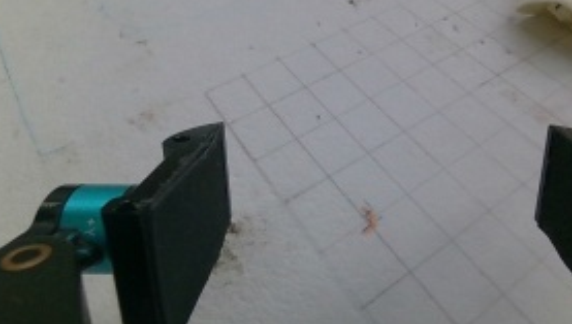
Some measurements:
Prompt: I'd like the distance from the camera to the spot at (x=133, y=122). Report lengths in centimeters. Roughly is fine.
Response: 20cm

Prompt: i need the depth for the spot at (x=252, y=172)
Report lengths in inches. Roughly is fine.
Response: 7in

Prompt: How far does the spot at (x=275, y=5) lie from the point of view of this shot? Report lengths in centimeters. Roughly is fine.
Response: 25cm

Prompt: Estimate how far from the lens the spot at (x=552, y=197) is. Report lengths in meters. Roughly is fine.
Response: 0.09m

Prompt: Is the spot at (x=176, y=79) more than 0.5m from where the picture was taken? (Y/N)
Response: N

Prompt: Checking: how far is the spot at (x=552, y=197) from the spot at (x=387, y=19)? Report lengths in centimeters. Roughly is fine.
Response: 16cm

